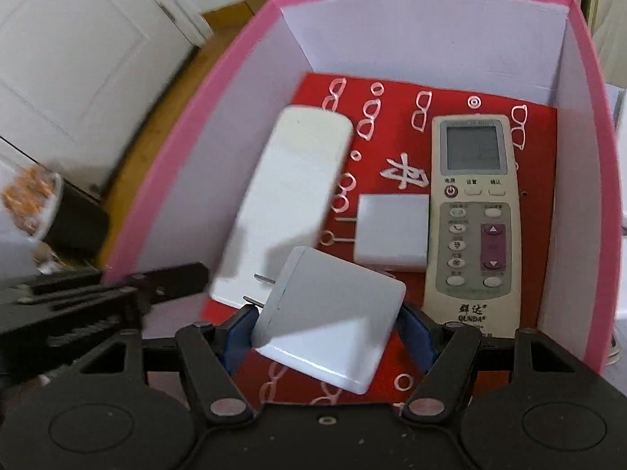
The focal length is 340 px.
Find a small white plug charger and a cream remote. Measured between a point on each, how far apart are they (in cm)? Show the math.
Small white plug charger: pixel (391, 233), depth ≈ 18.7 cm
Cream remote: pixel (473, 211), depth ≈ 18.0 cm
Offset across the image ≈ 4.9 cm
Depth offset = 18.7 - 18.0 = 0.7 cm
Distance = √(offset across the image² + depth offset²) = √(4.9² + 0.7²) = 4.9 cm
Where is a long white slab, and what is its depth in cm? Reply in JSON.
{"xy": [285, 202], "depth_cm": 20.8}
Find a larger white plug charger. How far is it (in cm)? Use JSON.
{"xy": [331, 309], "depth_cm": 13.1}
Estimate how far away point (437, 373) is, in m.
0.069
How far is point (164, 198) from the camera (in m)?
0.174
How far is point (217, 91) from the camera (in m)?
0.190
